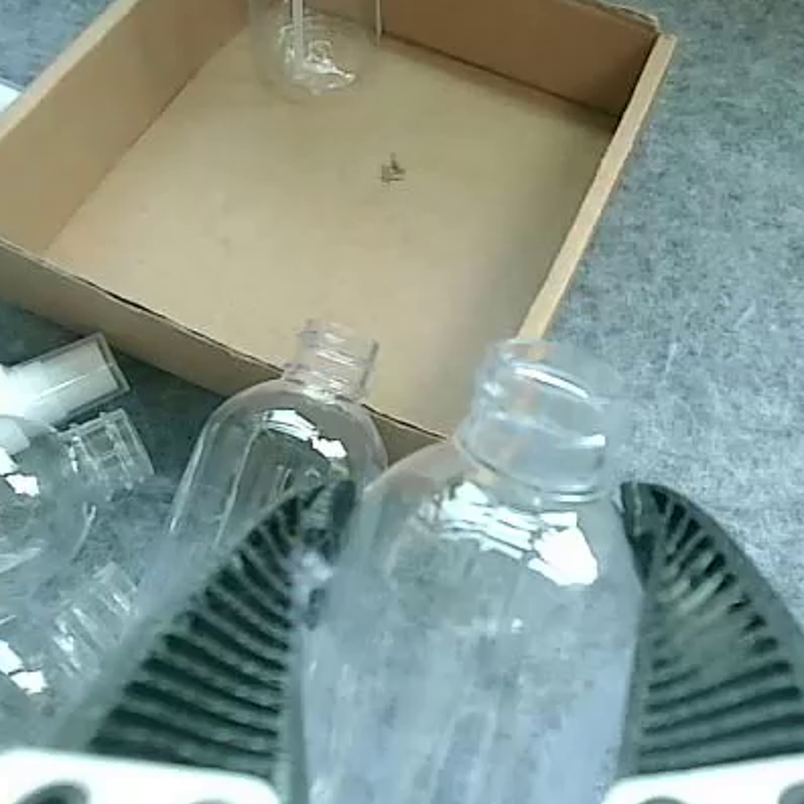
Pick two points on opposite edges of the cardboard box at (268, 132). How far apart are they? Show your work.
Actual size: about 15.4 cm
Endpoints: (71, 45), (574, 267)
Apparent size = sqrt((574 - 71)^2 + (267 - 45)^2) = 550 px
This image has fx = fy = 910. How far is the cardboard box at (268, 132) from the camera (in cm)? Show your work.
Distance = focal length * actual size / apparent size = 910 * 15.4 / 550 = 25.5 cm
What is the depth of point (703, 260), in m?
0.293
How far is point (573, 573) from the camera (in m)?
0.108
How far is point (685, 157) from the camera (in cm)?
31.5
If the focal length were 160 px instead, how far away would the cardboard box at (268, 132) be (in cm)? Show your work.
Distance = focal length * actual size / apparent size = 160 * 15.4 / 550 = 4.5 cm
